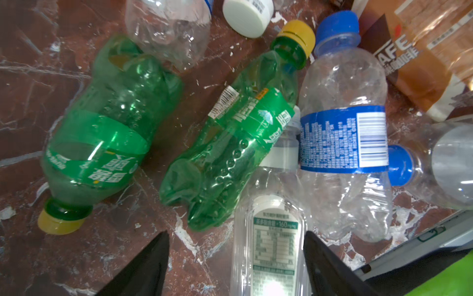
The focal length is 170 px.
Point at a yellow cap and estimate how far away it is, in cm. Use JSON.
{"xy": [296, 30], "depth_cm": 12.4}
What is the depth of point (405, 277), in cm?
15.3
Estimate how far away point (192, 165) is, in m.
0.107
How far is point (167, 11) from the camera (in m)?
0.122
